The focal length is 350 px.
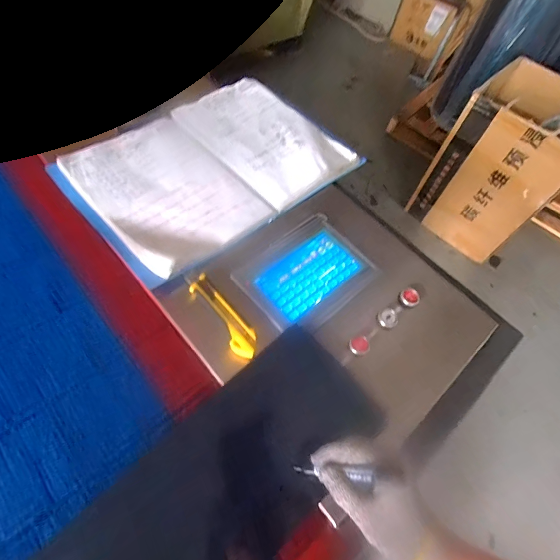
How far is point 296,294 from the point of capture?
513 millimetres

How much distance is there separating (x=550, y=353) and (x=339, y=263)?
1404 millimetres

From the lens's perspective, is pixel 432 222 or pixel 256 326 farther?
pixel 432 222

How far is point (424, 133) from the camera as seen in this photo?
1.927 metres

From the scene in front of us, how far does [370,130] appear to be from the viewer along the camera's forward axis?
253.9 cm

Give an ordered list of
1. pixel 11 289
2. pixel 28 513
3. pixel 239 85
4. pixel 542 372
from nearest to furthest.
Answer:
pixel 28 513, pixel 11 289, pixel 239 85, pixel 542 372

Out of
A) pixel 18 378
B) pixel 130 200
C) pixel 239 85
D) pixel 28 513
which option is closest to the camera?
pixel 28 513

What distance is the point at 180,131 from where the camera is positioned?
2.184 ft

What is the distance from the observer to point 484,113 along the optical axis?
122.5cm

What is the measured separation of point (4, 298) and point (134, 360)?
0.696 feet

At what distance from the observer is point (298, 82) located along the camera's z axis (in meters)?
2.544

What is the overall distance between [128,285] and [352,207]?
0.393 metres

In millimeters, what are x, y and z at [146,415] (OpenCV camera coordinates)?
(-159, 161, 414)

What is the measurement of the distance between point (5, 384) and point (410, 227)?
5.334ft

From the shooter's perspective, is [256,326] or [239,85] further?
[239,85]

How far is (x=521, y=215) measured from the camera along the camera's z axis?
1.310 metres

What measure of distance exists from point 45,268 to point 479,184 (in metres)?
1.468

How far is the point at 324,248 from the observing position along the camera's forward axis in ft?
1.866

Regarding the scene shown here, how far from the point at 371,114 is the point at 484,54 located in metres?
0.929

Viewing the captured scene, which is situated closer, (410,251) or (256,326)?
(256,326)

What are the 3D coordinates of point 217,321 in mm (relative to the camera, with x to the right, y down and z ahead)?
(-85, 57, 473)

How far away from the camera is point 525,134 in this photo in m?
1.176

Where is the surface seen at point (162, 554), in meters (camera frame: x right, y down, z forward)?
(-0.120, 0.280, 0.354)
